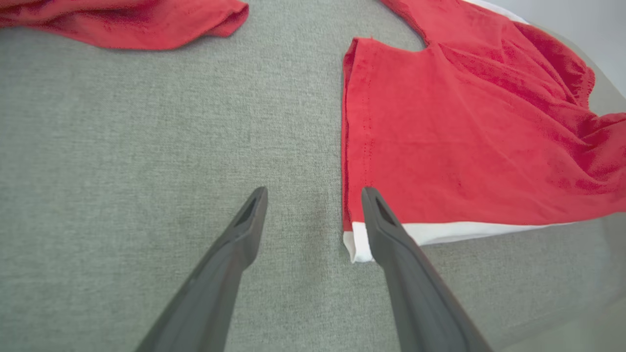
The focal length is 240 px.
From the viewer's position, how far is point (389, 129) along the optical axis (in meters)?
0.161

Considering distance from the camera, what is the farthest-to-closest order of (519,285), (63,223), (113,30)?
(519,285), (113,30), (63,223)

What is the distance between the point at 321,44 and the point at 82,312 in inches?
7.94

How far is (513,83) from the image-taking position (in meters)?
0.214

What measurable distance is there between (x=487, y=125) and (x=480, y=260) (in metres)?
0.108

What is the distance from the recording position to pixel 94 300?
0.323ft

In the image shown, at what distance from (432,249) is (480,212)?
45mm

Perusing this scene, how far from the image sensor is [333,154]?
14.6 centimetres

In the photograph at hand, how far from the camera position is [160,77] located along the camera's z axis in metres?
0.134

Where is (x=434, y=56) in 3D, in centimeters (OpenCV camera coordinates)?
(10.3, -9.4, 19.7)

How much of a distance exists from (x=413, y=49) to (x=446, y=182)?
0.405 ft

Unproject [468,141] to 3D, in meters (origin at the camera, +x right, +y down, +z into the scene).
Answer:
(0.119, -0.021, 0.178)

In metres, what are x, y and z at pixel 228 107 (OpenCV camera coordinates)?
(-0.047, -0.035, 0.138)

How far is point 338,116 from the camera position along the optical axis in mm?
156

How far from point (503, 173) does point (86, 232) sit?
0.849 feet

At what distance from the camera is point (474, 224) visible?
15.3 centimetres

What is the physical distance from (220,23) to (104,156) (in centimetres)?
10.1

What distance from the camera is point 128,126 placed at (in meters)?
0.121

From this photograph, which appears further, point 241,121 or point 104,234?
point 241,121

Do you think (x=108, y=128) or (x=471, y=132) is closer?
(x=108, y=128)

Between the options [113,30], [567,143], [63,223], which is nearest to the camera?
[63,223]

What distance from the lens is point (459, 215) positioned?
15.5cm

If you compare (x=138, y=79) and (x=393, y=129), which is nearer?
(x=138, y=79)
